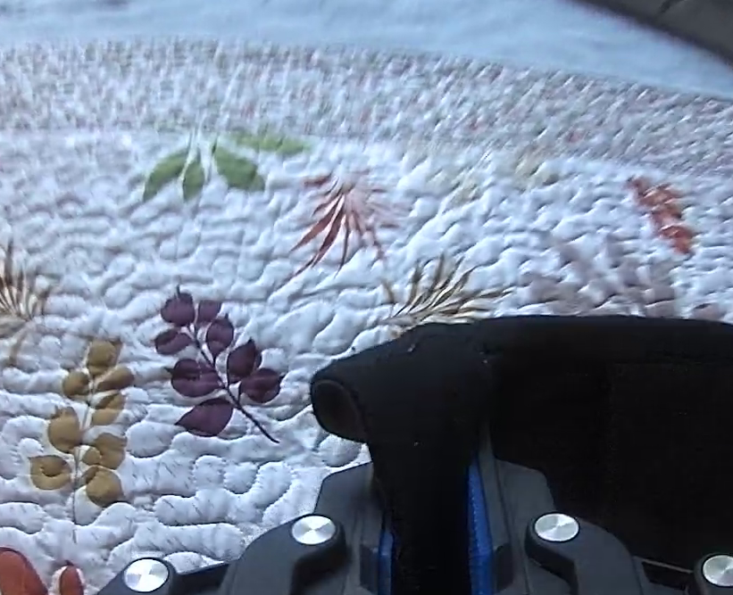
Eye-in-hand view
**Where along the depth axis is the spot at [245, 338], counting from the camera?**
317 millimeters

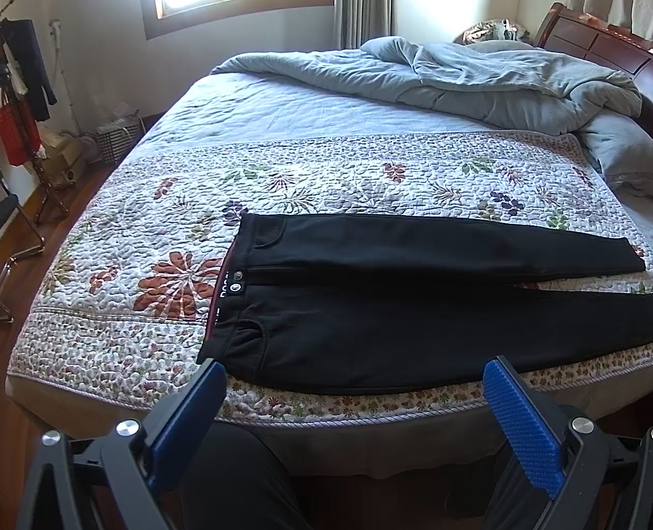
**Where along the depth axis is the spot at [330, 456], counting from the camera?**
452 millimeters

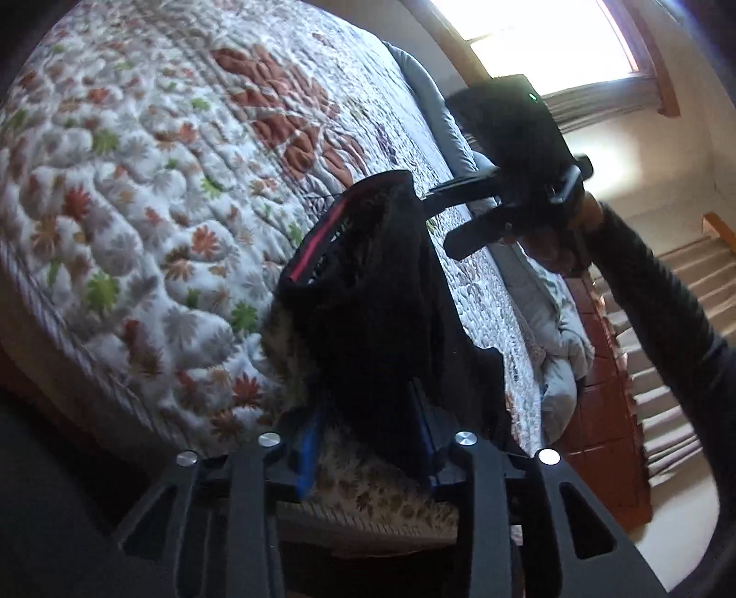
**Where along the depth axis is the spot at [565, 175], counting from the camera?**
147 millimeters

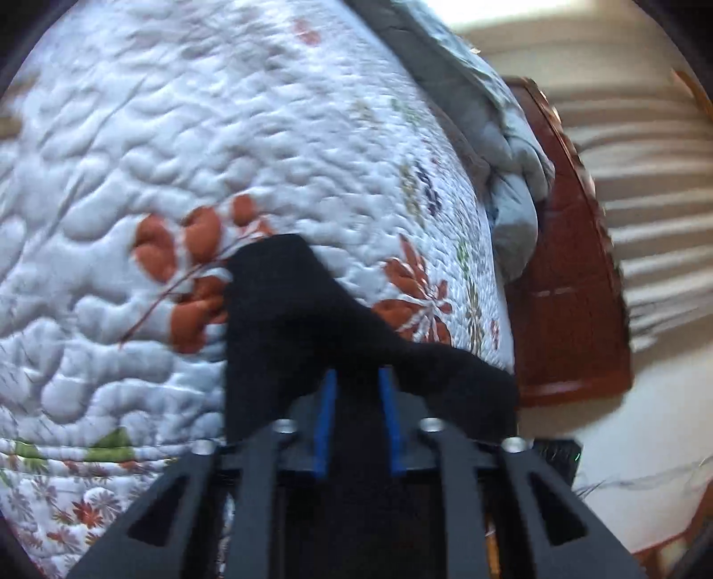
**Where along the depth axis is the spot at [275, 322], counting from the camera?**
106 millimeters

